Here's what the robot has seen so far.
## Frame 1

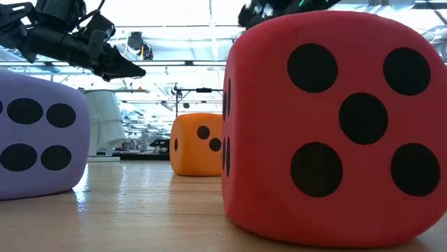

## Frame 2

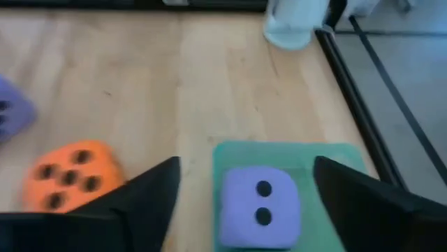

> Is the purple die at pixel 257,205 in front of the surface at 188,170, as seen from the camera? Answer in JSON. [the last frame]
{"estimate": true}
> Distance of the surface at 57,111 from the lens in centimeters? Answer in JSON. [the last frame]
{"estimate_cm": 33.8}
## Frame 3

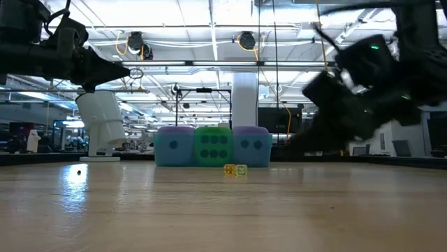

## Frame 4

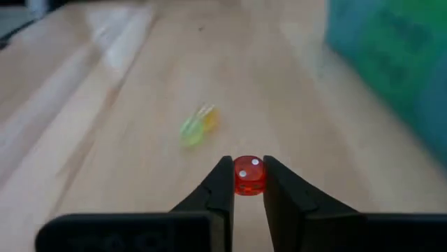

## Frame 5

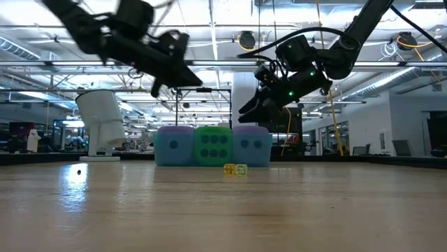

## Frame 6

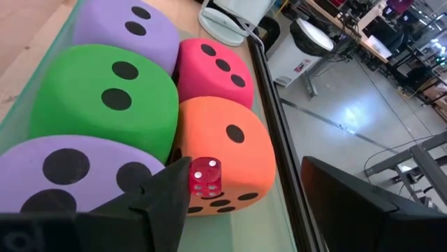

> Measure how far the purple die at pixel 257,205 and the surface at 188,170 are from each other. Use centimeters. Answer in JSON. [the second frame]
{"estimate_cm": 12.4}
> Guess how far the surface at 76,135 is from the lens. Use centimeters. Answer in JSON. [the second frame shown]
{"estimate_cm": 32.2}
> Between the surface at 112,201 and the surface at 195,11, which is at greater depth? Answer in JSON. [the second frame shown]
{"estimate": "surface at 195,11"}
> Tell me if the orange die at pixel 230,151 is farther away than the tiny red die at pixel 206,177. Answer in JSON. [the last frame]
{"estimate": true}
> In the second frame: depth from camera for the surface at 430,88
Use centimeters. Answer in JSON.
{"estimate_cm": 160.7}
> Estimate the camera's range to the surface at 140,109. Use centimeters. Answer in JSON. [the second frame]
{"estimate_cm": 35.3}
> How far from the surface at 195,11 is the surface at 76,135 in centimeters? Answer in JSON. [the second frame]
{"estimate_cm": 33.8}
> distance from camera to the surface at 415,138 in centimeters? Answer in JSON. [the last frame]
{"estimate_cm": 349.4}
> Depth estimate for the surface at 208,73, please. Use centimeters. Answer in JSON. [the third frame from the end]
{"estimate_cm": 24.4}
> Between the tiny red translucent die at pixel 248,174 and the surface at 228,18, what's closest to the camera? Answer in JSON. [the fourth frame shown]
{"estimate": "tiny red translucent die at pixel 248,174"}
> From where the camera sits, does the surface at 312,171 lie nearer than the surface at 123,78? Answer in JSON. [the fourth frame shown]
{"estimate": true}
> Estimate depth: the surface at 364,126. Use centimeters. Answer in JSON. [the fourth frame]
{"estimate_cm": 17.5}
